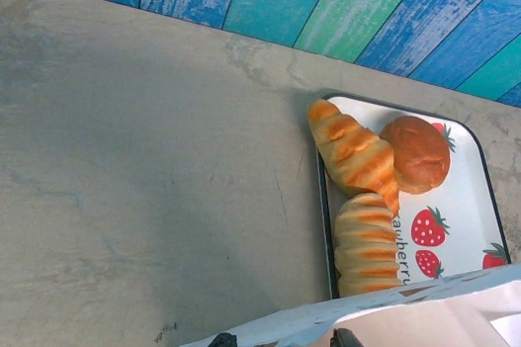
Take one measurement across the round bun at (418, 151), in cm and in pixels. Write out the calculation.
Actual size ≈ 9.2 cm
Edges: (405, 116), (432, 188)
Size in pixels = √((432 − 405)² + (188 − 116)²) = 77 px
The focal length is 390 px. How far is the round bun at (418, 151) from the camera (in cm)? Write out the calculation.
Distance = focal length × actual size / size in pixels = 390 × 9.2 / 77 = 46.6 cm
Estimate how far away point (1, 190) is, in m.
0.304
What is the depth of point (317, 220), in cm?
41.2
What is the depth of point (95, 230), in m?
0.322
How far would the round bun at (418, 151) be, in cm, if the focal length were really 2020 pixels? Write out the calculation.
Distance = focal length × actual size / size in pixels = 2020 × 9.2 / 77 = 241.4 cm
